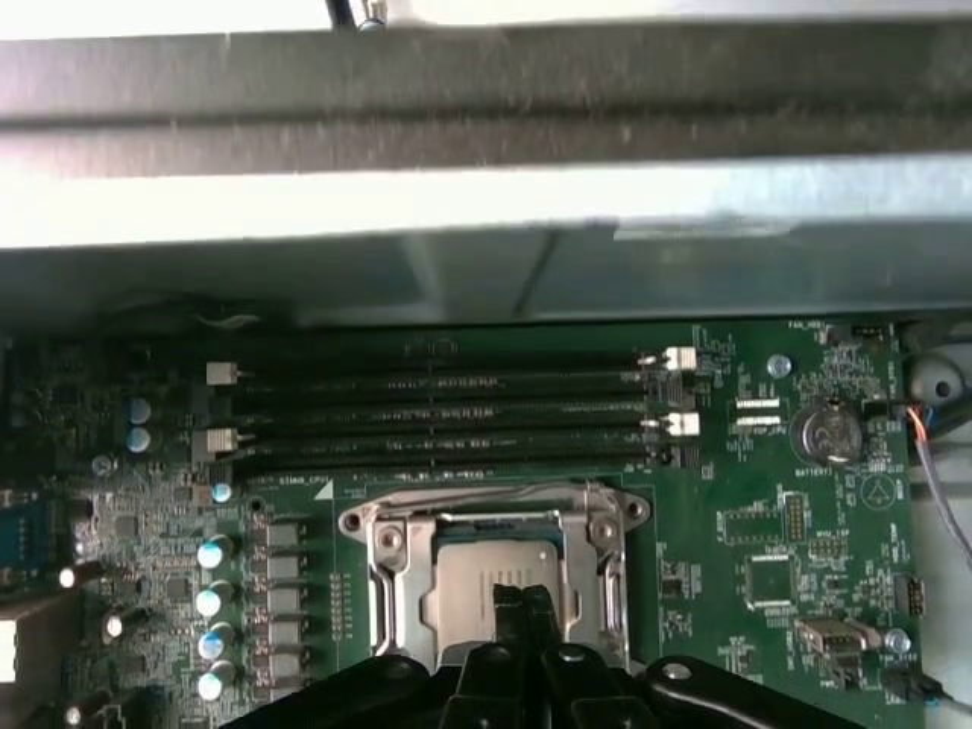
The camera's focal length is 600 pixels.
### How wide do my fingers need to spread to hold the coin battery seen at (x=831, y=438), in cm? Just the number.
2.3

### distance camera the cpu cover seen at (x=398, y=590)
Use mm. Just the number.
192

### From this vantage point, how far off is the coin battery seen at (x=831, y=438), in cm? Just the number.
19.8

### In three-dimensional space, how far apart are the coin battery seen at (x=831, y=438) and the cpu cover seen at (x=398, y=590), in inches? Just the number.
5.9

